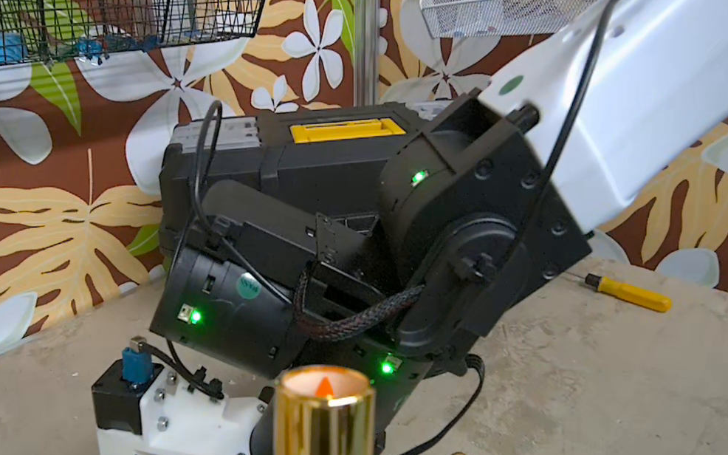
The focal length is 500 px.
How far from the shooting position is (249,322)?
7.81 inches

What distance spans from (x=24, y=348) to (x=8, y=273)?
3.36 inches

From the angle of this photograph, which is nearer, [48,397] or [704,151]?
[48,397]

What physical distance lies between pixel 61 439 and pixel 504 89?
43.2 cm

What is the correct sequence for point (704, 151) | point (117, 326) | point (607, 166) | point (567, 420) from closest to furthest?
point (607, 166), point (567, 420), point (117, 326), point (704, 151)

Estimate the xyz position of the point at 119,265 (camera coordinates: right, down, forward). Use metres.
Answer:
(-0.333, 0.050, 0.643)

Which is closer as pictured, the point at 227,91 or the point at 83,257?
the point at 83,257

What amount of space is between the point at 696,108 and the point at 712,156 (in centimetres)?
57.2

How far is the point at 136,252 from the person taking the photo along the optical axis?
66.0 centimetres

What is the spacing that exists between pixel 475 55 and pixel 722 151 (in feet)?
1.138

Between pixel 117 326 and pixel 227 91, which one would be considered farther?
pixel 227 91

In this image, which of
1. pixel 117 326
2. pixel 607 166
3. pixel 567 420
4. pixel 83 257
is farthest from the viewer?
pixel 83 257

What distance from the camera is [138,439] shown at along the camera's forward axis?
0.815ft

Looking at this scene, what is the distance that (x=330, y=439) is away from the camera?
70mm

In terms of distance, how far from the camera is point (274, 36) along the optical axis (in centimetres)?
77.3

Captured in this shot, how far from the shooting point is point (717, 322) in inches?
22.50

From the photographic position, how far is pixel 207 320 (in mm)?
195

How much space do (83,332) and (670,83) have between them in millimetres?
572

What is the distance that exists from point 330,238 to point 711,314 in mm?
552

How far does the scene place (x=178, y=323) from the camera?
0.638ft

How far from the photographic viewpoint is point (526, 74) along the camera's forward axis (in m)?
0.207

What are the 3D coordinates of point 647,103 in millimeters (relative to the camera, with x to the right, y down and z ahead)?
(94, -38, 181)

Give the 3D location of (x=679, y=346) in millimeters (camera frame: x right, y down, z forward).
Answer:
(321, 118, 531)
